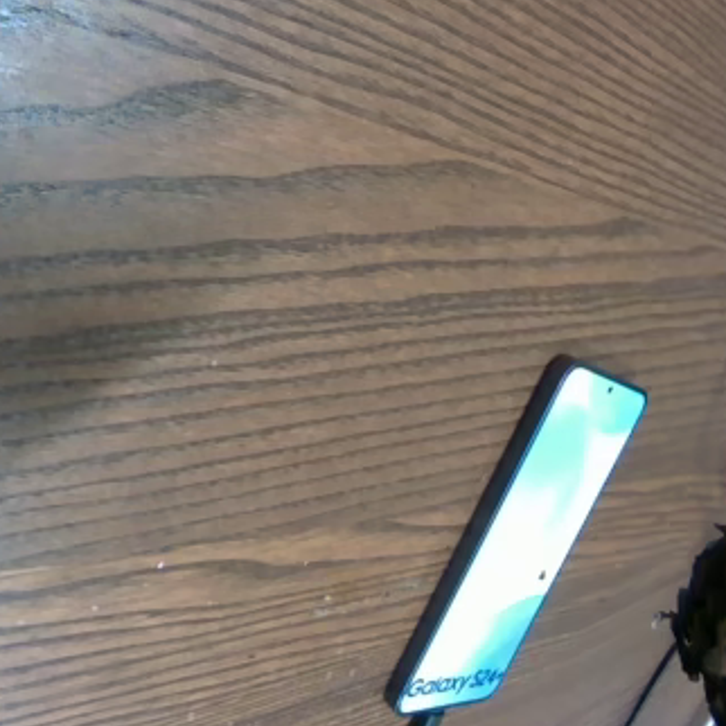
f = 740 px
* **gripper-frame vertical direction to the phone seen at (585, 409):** down
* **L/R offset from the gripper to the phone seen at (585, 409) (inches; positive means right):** +4.4
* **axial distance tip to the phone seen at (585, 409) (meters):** 0.171
